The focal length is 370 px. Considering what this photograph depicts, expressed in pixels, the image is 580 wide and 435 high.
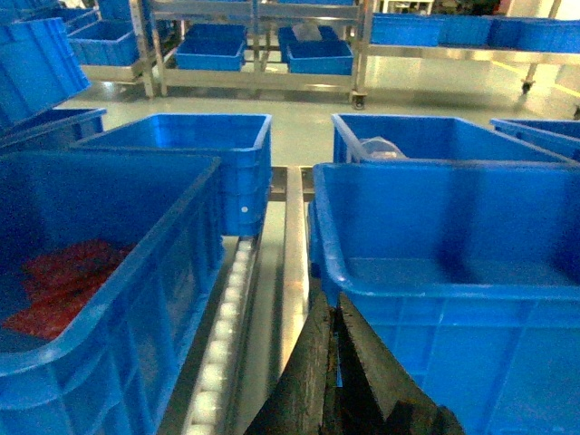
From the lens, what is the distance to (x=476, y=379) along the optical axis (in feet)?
0.944

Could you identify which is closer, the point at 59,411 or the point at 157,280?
the point at 59,411

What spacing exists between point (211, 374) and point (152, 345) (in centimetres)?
9.8

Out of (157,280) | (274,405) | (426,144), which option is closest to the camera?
(274,405)

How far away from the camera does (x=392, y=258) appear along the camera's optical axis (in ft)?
2.037

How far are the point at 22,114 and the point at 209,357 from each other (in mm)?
651

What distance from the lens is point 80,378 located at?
206 millimetres

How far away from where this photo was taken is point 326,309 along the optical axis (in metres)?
0.094

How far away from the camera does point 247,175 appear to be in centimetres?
62.2

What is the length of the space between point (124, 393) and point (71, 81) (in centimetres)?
88.0

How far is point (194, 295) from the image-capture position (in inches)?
18.31

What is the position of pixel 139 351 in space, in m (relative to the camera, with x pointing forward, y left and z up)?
(0.290, 0.126, -0.100)

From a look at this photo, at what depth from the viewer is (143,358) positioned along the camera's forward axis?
29.9 cm

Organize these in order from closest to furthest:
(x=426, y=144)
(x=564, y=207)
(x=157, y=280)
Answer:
(x=157, y=280) → (x=564, y=207) → (x=426, y=144)

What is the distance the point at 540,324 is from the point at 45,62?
1002 mm

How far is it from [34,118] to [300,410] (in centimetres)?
95.4

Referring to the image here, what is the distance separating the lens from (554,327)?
10.40 inches

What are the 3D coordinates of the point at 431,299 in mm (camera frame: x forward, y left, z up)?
(249, -91, -51)

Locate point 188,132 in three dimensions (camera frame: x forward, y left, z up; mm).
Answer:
(994, 296, 252)

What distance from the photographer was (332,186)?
0.555 meters

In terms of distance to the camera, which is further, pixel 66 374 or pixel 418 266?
pixel 418 266

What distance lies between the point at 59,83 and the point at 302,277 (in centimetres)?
73.9

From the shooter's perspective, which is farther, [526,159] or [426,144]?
[426,144]
